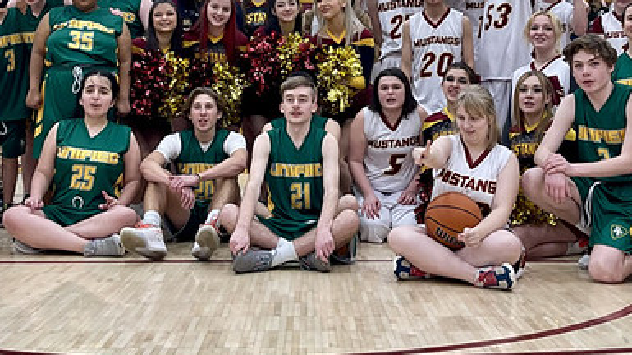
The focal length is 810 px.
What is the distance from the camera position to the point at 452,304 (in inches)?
144

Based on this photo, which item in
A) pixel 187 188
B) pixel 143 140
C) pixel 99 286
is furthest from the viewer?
pixel 143 140

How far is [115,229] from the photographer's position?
195 inches

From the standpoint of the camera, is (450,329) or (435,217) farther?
(435,217)

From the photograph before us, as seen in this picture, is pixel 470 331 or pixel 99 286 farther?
pixel 99 286

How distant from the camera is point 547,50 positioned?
5.28 meters

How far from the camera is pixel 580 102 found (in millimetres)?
4435

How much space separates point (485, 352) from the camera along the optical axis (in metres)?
2.91

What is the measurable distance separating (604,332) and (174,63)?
10.8 ft

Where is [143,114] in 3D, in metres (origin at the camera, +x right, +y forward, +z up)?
(-1.15, 5.41, 0.43)

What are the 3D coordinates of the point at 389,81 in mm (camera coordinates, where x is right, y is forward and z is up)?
(466, 5088, 608)

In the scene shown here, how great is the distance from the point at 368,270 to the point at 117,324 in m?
1.59

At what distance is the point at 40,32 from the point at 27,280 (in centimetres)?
216

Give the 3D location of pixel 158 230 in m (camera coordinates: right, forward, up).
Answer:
(-0.89, 4.67, -0.30)

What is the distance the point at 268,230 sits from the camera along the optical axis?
459cm

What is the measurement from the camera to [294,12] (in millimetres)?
5691

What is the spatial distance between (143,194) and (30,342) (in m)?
2.24

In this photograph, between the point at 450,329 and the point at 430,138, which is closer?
the point at 450,329

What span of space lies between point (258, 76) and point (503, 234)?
83.7 inches

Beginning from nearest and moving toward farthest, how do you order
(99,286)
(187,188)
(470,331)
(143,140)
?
(470,331)
(99,286)
(187,188)
(143,140)

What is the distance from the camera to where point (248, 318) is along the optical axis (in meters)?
3.41

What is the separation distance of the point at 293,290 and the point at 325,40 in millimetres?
2269

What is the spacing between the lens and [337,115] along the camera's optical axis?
554 cm
